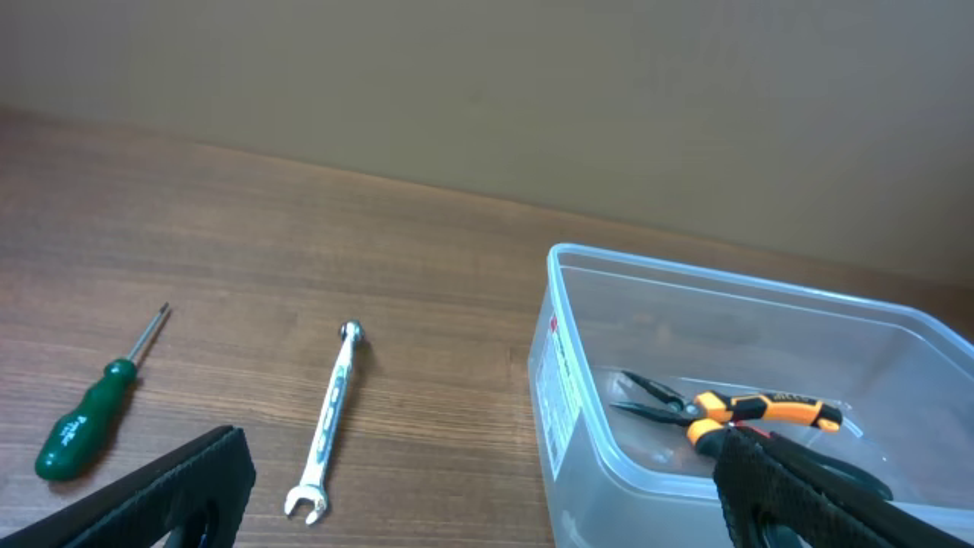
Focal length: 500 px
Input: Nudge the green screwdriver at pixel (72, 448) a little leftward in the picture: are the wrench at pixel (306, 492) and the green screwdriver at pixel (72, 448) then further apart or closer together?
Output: further apart
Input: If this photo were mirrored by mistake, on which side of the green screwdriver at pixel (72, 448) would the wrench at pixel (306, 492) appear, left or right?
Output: left
